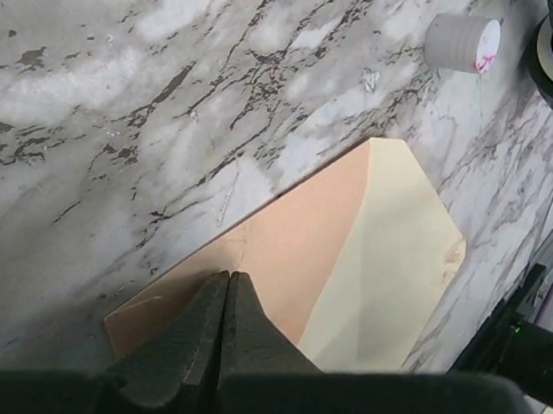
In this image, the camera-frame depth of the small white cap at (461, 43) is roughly 0.189 m.
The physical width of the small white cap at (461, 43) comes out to 0.026 m.
